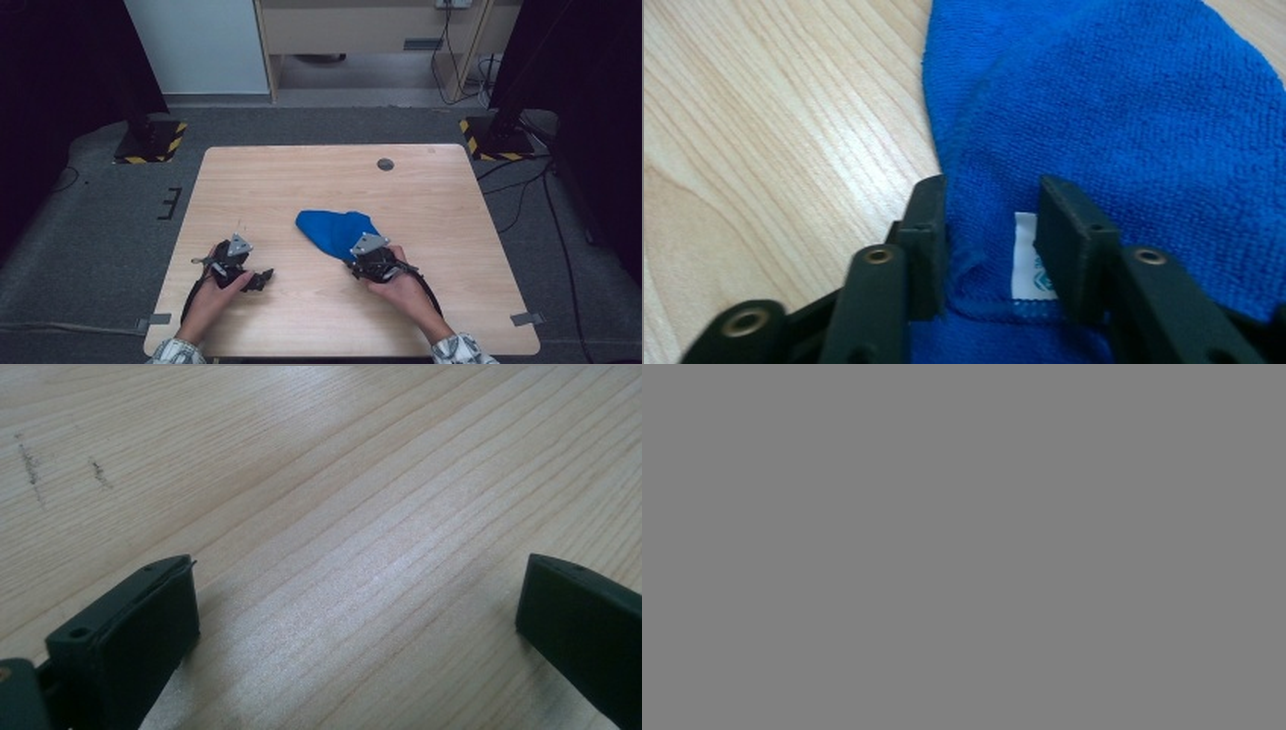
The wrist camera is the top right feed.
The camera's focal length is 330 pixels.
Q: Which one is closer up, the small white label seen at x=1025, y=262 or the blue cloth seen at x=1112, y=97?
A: small white label
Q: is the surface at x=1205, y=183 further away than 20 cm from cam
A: no
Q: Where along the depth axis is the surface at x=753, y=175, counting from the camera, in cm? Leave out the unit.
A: 11.4
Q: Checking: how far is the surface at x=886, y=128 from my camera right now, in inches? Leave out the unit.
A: 5.2
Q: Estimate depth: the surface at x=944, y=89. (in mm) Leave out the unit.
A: 130
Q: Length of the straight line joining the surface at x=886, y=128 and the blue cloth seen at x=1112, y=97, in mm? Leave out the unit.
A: 88
